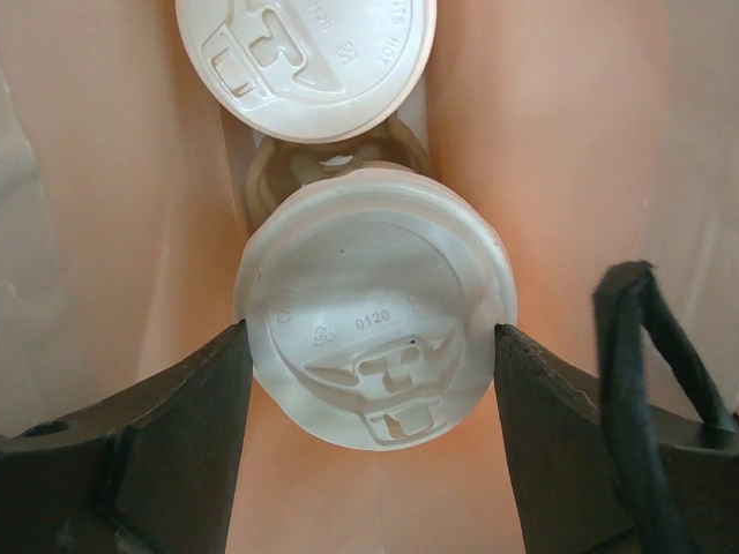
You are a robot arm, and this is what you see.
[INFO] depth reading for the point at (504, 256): 0.142m
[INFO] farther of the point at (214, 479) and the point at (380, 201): the point at (380, 201)
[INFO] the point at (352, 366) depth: 0.152m
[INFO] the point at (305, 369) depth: 0.152m
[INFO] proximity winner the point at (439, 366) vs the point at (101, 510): the point at (101, 510)
